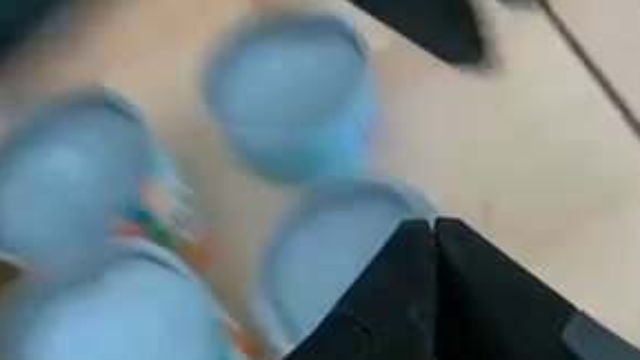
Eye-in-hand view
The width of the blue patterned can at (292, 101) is 2.4 inches.
